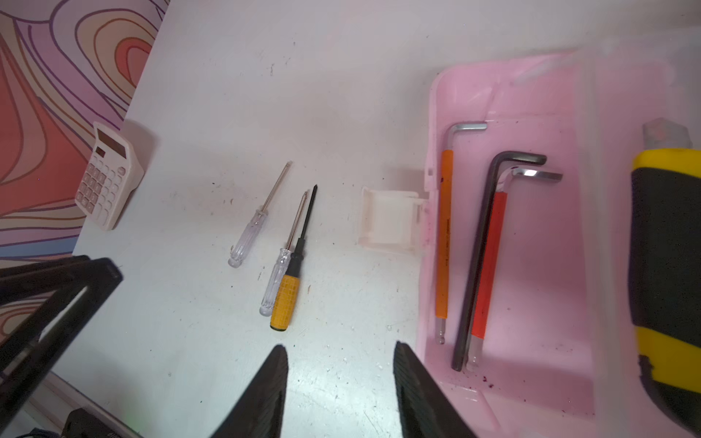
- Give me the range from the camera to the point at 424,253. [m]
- Close to 0.189 m.
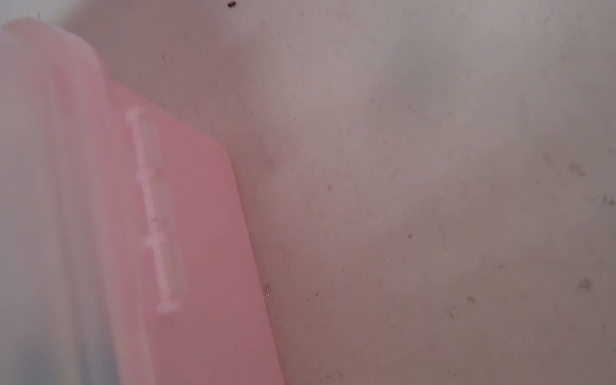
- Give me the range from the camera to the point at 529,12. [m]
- Close to 0.133 m.
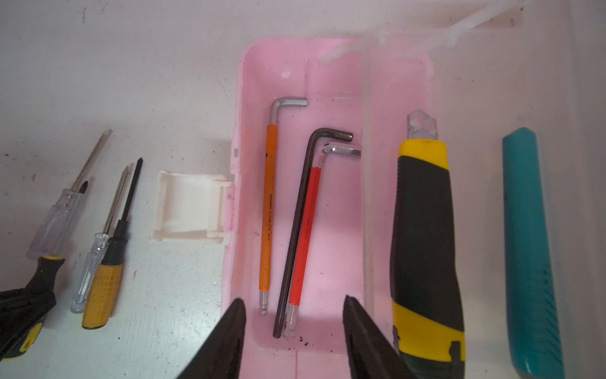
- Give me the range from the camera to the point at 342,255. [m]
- Close to 0.216 m.
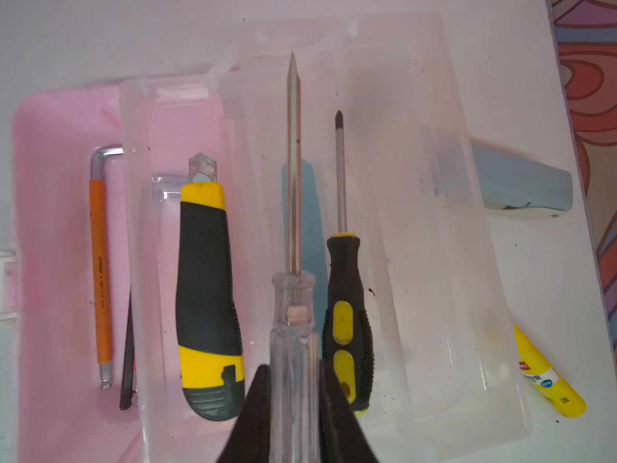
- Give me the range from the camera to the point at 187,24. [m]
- Close to 0.282 m.
